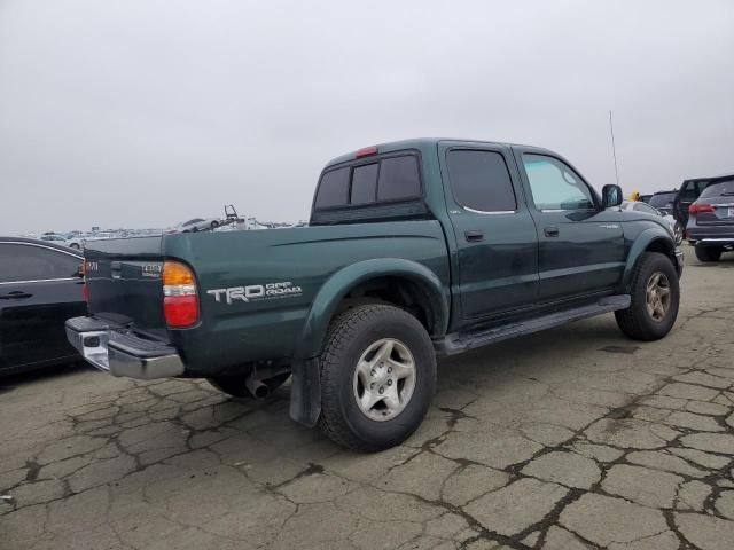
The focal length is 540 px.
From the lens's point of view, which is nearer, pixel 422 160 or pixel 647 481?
pixel 647 481

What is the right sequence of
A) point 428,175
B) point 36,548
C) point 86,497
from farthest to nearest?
point 428,175, point 86,497, point 36,548

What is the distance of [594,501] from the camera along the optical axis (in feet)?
7.87

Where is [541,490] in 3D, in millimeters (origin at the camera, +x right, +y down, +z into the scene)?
(822, 1016, 2523)

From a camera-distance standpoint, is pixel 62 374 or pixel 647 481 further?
pixel 62 374

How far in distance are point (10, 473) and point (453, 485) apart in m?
2.60

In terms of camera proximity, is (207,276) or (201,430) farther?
(201,430)

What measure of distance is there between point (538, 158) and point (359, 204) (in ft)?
5.03

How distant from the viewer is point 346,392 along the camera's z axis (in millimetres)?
2855

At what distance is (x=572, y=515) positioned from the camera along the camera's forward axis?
7.56ft

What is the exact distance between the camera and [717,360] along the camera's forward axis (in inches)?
169

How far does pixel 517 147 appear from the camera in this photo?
4230 mm

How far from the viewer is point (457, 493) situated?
2.57 metres

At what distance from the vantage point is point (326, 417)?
2.86 meters

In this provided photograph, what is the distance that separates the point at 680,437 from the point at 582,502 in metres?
0.98

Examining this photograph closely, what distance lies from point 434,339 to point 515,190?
1381 millimetres

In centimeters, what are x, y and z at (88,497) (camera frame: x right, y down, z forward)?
(-146, 117, 283)

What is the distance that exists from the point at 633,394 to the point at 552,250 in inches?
46.1

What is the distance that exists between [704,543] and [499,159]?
279 cm

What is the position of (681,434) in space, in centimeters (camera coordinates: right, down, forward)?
(176, 90, 301)

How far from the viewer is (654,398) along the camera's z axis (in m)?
3.59

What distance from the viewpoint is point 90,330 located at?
3078 millimetres

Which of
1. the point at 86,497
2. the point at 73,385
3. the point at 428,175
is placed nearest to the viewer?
the point at 86,497
